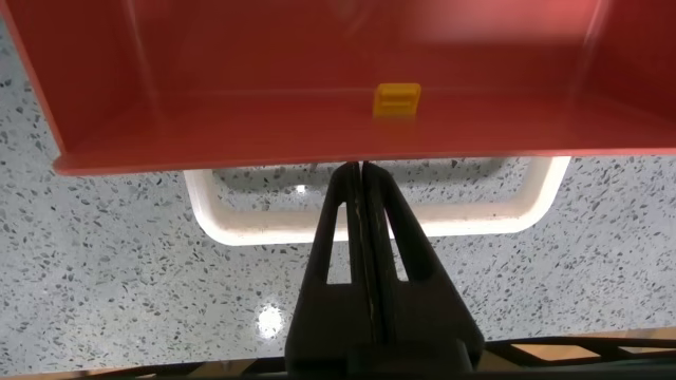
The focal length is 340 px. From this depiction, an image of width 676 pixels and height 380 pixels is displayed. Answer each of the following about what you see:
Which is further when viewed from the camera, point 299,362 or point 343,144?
point 343,144

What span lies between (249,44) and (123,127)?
0.057 metres

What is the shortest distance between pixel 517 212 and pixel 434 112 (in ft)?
0.203

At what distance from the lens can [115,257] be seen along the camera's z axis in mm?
177

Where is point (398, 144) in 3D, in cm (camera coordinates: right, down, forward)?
(1.9, -1.3, 9.8)

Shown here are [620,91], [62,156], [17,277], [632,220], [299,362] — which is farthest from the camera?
[632,220]

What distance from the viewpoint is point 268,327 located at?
0.212 meters

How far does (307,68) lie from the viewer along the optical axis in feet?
0.463

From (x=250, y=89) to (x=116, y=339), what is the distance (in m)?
0.175

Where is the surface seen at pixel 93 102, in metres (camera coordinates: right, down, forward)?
(-0.072, -0.026, 0.102)

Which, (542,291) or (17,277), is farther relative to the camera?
(542,291)

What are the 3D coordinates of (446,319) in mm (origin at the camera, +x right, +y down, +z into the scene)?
(24, 27, 70)

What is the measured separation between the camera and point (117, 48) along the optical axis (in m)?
0.118

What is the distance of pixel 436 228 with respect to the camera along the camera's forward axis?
0.146 meters

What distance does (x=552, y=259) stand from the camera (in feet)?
0.681

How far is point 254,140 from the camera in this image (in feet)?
0.324

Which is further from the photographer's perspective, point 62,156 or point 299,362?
point 62,156

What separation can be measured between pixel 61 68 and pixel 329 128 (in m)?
0.073

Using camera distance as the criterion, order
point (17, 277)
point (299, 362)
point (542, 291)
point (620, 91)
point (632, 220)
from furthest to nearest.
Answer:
point (542, 291) > point (632, 220) > point (17, 277) > point (620, 91) > point (299, 362)

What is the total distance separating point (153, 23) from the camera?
0.419 feet

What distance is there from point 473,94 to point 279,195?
0.101m

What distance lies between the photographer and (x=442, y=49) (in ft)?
0.467

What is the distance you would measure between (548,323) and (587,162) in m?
0.124
